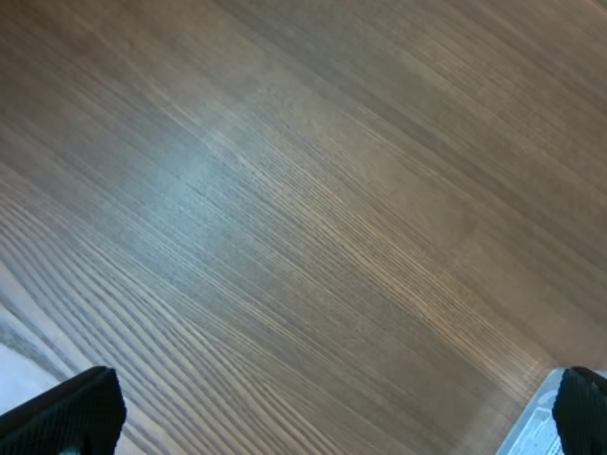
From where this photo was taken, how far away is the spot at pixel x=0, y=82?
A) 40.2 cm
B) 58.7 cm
A) 40.2 cm

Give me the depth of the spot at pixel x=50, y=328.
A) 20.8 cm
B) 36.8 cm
B) 36.8 cm

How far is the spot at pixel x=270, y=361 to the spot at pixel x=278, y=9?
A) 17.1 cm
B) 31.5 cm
B) 31.5 cm

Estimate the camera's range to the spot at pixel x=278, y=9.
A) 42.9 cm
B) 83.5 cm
A) 42.9 cm

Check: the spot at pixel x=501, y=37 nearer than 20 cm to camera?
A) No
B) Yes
A) No

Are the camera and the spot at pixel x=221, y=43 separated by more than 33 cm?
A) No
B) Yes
B) Yes

